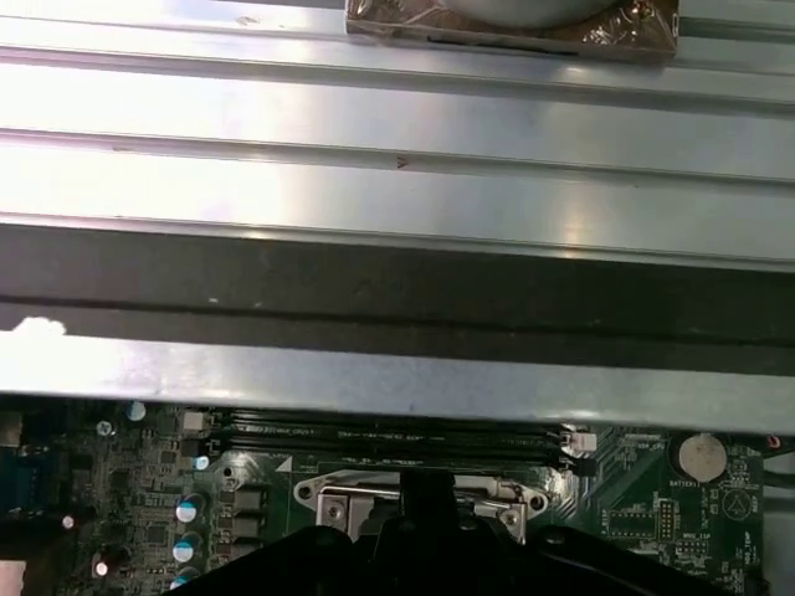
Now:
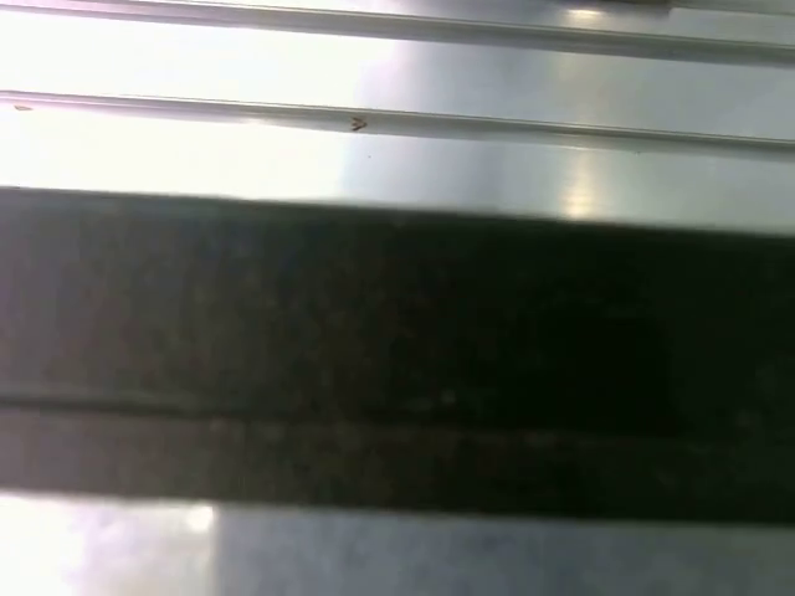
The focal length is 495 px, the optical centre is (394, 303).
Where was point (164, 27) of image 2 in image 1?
[238, 83]
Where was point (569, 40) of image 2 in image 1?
[575, 93]
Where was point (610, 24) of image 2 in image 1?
[610, 80]
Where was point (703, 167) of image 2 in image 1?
[689, 198]
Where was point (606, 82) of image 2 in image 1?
[607, 128]
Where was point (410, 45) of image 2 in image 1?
[443, 97]
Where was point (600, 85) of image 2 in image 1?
[602, 130]
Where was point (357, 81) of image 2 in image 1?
[398, 127]
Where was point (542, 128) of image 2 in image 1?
[553, 166]
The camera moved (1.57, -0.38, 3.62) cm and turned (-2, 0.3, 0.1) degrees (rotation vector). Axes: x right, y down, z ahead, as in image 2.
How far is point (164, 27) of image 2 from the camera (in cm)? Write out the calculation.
In image 1: (238, 83)
Lens distortion: small
Corrected for the turn = (238, 83) rotated by (2, -0.3, -0.1) degrees = (232, 62)
Disparity in x = 232 - 164 = 68 px
Pixels from centre = 232 - 394 = -162 px
Depth = (focal length · move right - pixels from centre · move ahead) / disparity = (495 · 1.57 - (-162) · 3.62) / 68 = (777.15 - (-586.44)) / 68 = 1363.59 / 68 = 20.1 cm
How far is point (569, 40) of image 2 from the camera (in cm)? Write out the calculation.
In image 1: (575, 93)
Lens distortion: small
Corrected for the turn = (575, 93) rotated by (2, -0.3, -0.1) degrees = (574, 72)
Disparity in y = 72 - 40 = 32 px
Pixels from centre = 72 - 303 = -231 px
Depth = (focal length · move down - pixels from centre · move ahead) / disparity = (495 · (-0.38) - (-231) · 3.62) / 32 = (-188.1 - (-836.22)) / 32 = 648.12 / 32 = 20.3 cm
